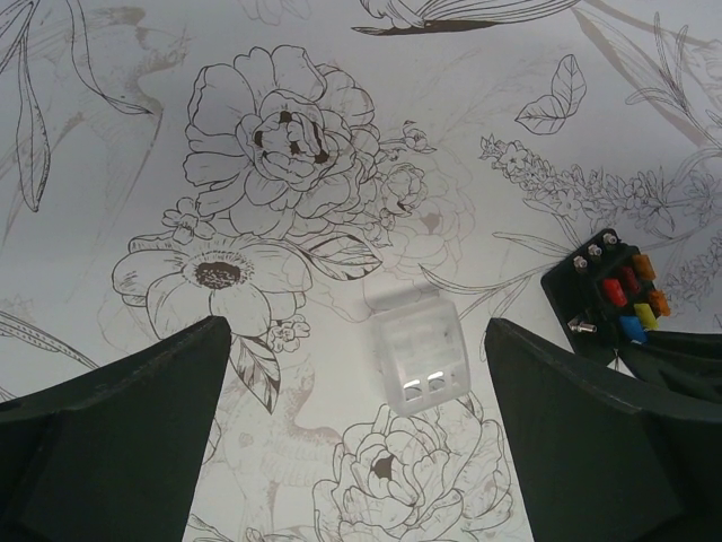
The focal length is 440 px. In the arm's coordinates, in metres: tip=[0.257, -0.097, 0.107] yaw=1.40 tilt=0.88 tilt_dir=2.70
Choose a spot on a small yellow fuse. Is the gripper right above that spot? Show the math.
Small yellow fuse: pixel (643, 309)
Going straight down, the gripper lands at: (292, 297)
Gap right in the image ≈ 0.229 m
Gap up in the image ≈ -0.012 m
Image right, in the arm's axes = (cos(yaw), sin(yaw)) = (cos(1.40), sin(1.40)) = (0.170, 0.985)
Image up, in the arm's axes = (-sin(yaw), cos(yaw)) = (-0.985, 0.170)
Move = gap right × image right + gap up × image up = 0.229 × (0.170, 0.985) + (-0.012) × (-0.985, 0.170) = (0.051, 0.224) m
New position = tip + move = (0.257, -0.097) + (0.051, 0.224) = (0.308, 0.127) m
Distance to move = √(0.051² + 0.224²) = 0.230 m
Lined up (within 0.02 m)? 0.230 ≥ 0.02, so no
